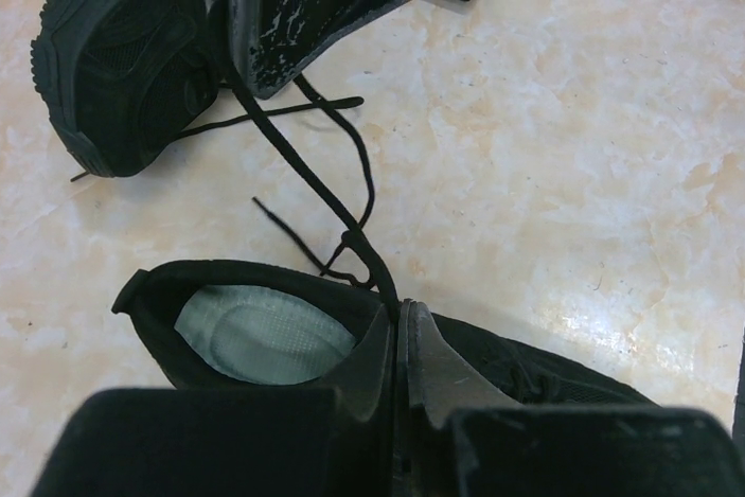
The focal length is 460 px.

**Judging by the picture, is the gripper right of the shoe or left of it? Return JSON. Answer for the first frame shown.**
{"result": "right"}

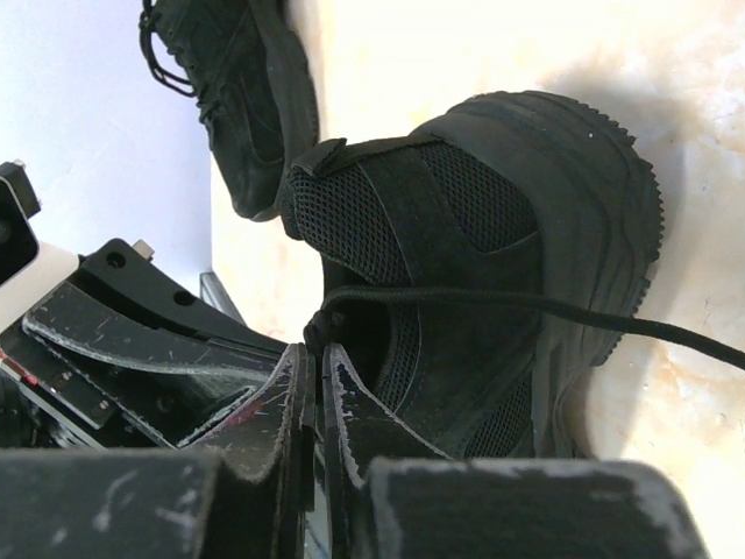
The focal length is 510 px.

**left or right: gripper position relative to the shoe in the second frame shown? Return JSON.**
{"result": "right"}

